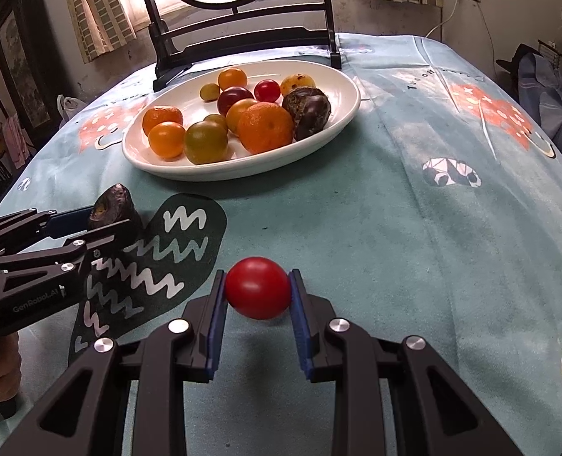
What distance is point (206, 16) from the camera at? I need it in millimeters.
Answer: 788
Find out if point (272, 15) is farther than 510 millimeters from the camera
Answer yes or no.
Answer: yes
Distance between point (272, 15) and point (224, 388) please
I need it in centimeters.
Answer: 115.0
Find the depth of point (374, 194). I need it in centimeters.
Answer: 17.3
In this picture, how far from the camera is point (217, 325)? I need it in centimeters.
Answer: 8.5
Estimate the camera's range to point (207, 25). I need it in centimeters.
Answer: 35.9
